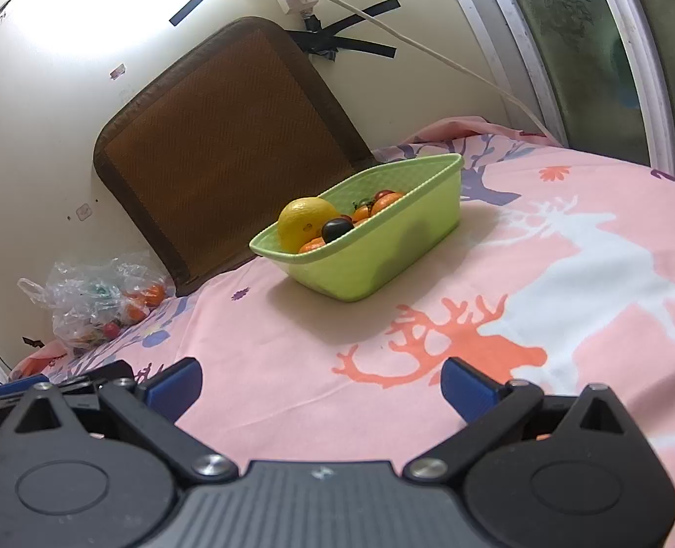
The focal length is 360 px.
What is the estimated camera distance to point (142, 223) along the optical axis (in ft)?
1.800

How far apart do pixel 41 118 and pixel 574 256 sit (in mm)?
776

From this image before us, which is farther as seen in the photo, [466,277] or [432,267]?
[432,267]

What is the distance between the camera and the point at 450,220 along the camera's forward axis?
0.282 metres

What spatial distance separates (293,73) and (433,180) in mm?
343

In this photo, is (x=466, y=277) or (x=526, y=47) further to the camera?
(x=526, y=47)

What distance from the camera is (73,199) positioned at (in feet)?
1.717

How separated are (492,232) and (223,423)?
0.229 metres

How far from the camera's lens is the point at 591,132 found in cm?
42.8

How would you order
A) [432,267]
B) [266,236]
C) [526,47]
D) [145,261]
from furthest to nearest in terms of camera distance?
1. [145,261]
2. [526,47]
3. [266,236]
4. [432,267]

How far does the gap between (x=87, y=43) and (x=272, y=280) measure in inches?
20.93

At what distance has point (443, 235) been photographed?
285mm

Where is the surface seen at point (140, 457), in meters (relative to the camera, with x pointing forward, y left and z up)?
(0.052, 0.034, -0.033)

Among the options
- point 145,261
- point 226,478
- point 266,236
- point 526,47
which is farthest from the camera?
point 145,261

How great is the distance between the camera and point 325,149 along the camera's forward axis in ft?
1.709

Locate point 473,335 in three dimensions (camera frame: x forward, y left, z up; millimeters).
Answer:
(180, -71, -32)

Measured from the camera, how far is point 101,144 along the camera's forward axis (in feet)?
1.594

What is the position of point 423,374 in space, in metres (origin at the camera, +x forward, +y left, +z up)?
(0.176, -0.043, -0.050)

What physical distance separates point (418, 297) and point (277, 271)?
20.7 cm

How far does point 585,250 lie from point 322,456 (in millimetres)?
189

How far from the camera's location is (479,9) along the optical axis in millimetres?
429

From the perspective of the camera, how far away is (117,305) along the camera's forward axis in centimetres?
52.1
